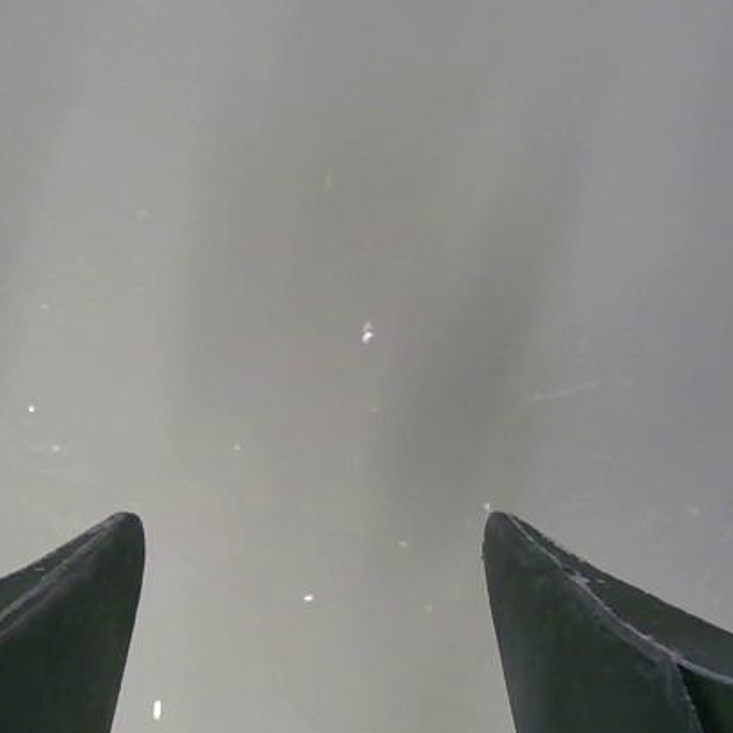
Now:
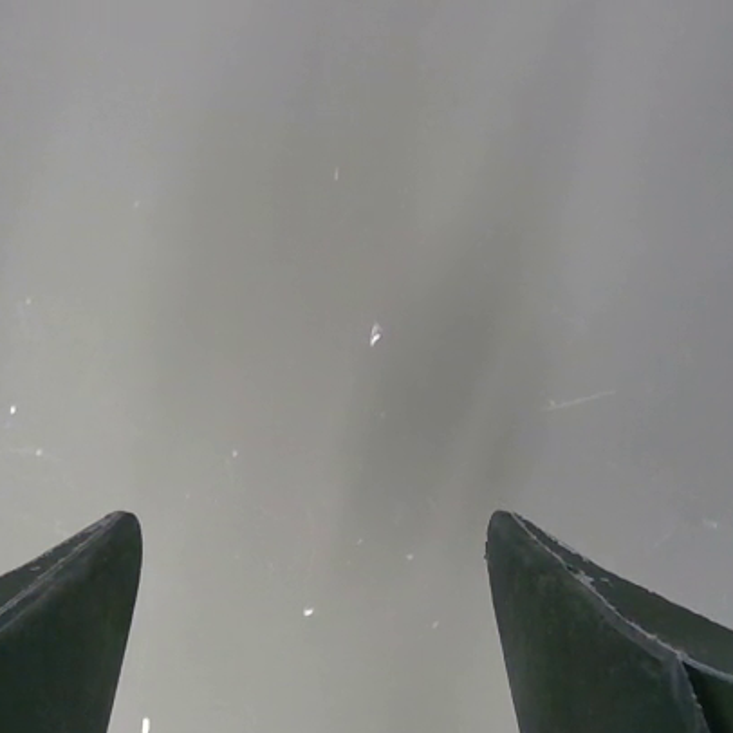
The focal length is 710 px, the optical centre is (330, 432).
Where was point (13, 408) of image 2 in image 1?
[32, 407]
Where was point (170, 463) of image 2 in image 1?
[181, 458]
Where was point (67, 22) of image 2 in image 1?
[81, 34]
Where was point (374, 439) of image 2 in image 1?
[378, 433]
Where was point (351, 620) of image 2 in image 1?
[356, 612]
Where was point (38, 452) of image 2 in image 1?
[56, 448]
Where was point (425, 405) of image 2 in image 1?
[427, 398]
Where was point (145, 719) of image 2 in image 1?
[156, 701]
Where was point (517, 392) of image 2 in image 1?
[518, 385]
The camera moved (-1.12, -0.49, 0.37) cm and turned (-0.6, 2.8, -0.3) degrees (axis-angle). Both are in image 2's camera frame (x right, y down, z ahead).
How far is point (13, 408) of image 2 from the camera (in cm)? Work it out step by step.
In image 1: (32, 407)
Lens distortion: small
With the camera's turn undone = (32, 407) rotated by (0.6, -2.8, 0.3) degrees = (-10, 397)
Shift in x = -10 - 13 = -23 px
Pixels from centre = -10 - 330 = -340 px
Depth = (focal length × move right - pixels from centre × move ahead) / shift = (710 × (-1.12) - (-340) × 0.37) / (-23) = (-795.2 - (-125.8)) / (-23) = -669.4 / (-23) = 29.1 cm
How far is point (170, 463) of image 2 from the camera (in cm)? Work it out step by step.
In image 1: (181, 458)
Lens distortion: small
With the camera's turn undone = (181, 458) rotated by (0.6, -2.8, 0.3) degrees = (144, 450)
Shift in x = 144 - 170 = -26 px
Pixels from centre = 144 - 330 = -186 px
Depth = (focal length × move right - pixels from centre × move ahead) / shift = (710 × (-1.12) - (-186) × 0.37) / (-26) = (-795.2 - (-68.82)) / (-26) = -726.38 / (-26) = 27.9 cm
